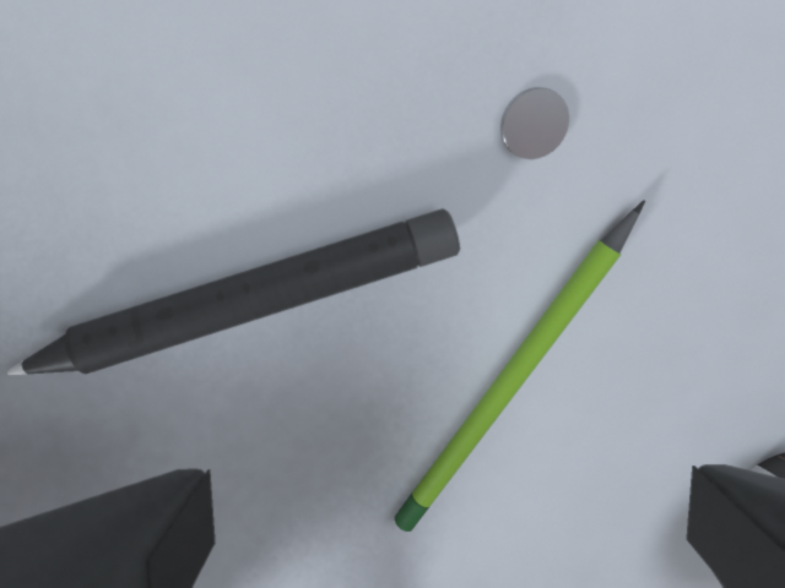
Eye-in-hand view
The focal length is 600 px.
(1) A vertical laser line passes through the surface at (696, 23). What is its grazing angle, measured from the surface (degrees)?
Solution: 90°
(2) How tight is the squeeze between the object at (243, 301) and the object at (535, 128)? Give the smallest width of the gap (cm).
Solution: 2cm
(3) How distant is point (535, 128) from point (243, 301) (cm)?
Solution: 9cm
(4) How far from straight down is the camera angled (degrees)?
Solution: 29°
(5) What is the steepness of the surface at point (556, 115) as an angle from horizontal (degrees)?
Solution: 0°
